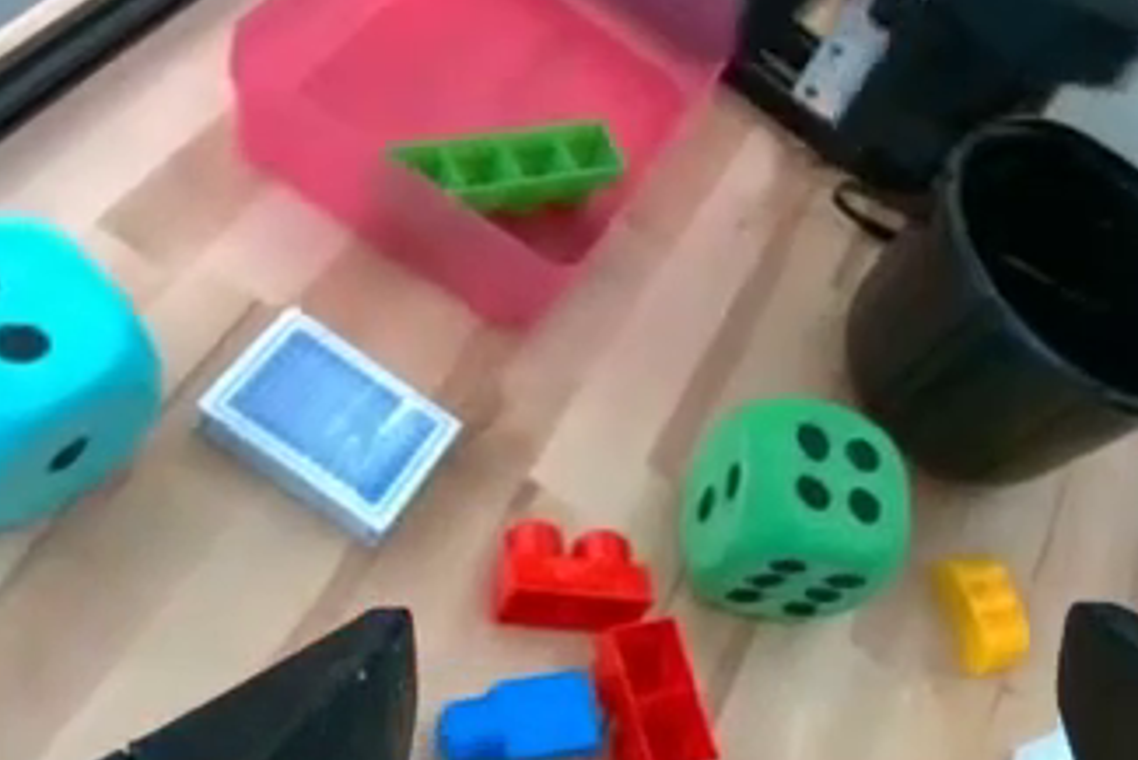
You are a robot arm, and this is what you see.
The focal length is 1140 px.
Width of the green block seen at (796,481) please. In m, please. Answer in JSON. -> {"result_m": 0.105}
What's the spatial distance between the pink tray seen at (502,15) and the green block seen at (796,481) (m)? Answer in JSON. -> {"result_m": 0.351}
